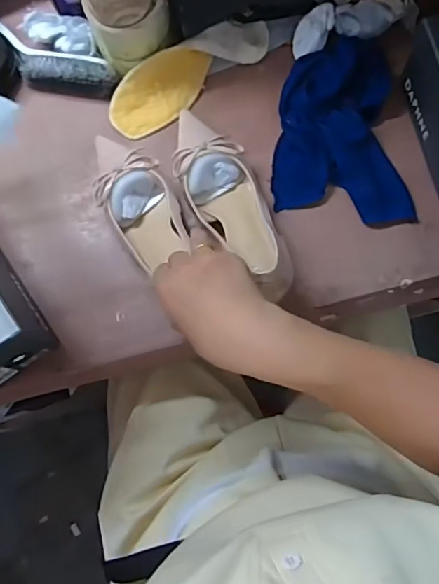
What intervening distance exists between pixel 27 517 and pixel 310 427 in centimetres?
82.5

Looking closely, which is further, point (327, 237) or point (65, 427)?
point (65, 427)

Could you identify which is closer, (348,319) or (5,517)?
(348,319)

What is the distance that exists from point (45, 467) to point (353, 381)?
989 mm

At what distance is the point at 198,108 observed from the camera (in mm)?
576

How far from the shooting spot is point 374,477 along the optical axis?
499 mm

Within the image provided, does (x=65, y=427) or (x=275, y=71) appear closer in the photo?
(x=275, y=71)

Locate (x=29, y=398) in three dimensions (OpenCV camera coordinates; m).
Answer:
(-0.323, 0.181, 0.863)

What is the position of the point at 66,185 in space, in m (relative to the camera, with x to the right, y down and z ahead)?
(-0.173, -0.121, 0.571)

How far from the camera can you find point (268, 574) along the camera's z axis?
0.980 feet

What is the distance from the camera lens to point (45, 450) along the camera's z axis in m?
1.156

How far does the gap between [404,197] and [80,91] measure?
38.7 centimetres

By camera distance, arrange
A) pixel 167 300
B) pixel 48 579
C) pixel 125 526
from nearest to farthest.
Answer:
pixel 167 300, pixel 125 526, pixel 48 579

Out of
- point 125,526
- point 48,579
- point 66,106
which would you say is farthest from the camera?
point 48,579

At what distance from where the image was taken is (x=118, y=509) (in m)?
0.532

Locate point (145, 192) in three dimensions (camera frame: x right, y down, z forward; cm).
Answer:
(-7.9, -10.6, 53.8)

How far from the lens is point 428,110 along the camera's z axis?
518mm

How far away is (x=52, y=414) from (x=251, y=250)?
2.879ft

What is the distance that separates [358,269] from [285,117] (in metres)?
0.189

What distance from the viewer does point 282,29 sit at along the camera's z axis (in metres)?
0.584

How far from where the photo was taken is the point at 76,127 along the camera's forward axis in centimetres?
58.2

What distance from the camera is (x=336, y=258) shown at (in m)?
0.532

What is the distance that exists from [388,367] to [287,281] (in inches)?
4.88
